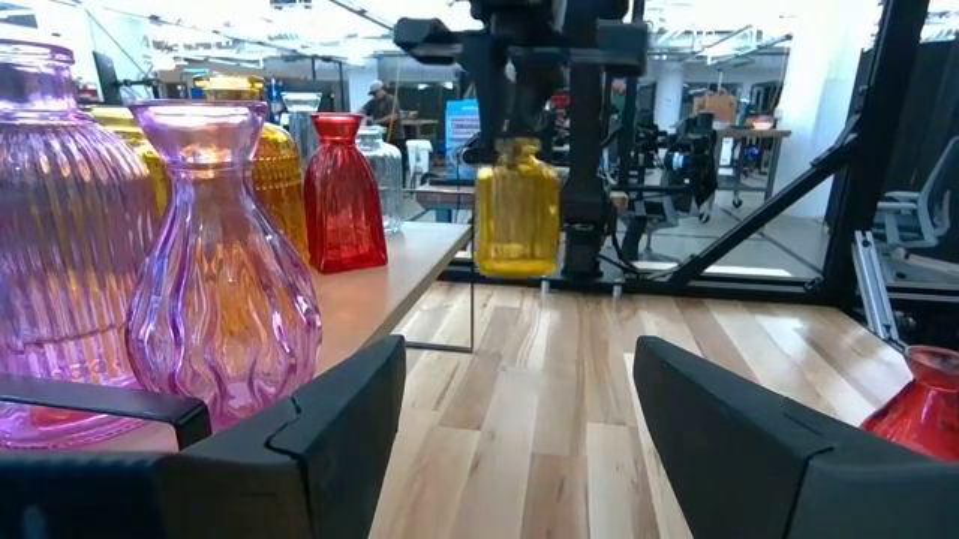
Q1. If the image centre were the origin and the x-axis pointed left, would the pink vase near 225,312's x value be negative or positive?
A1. positive

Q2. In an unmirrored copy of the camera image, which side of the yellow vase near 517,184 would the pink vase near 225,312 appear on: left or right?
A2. left

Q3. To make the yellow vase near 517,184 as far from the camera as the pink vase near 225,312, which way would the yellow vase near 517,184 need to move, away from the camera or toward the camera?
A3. toward the camera

